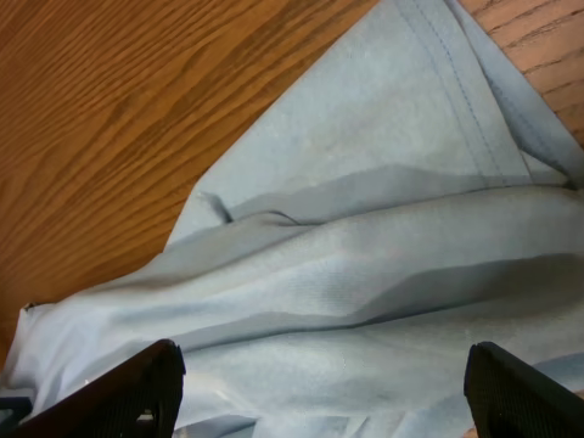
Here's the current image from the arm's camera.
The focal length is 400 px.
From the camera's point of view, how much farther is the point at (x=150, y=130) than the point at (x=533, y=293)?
4.5 inches
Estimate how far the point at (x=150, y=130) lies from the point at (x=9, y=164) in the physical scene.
7.3 inches
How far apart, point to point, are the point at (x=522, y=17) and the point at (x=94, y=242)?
12.3 inches
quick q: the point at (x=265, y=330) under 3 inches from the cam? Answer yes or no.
no
